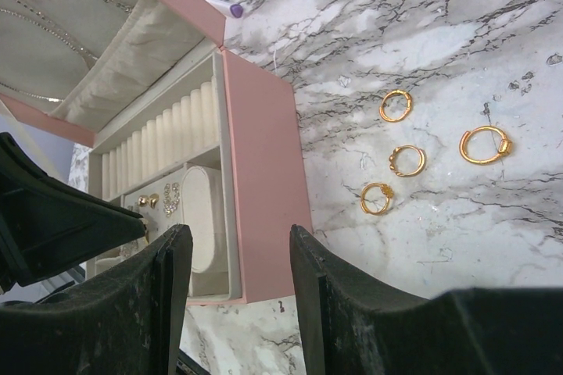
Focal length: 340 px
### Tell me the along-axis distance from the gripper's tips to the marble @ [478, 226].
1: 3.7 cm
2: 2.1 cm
2

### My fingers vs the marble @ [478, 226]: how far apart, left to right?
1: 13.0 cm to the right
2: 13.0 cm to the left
1

